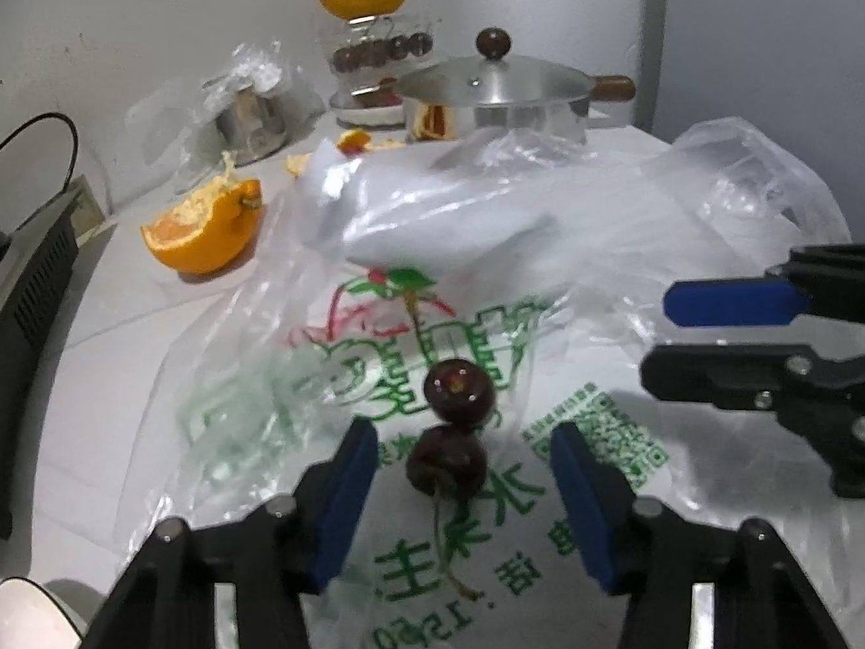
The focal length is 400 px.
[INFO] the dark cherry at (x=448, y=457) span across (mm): 27
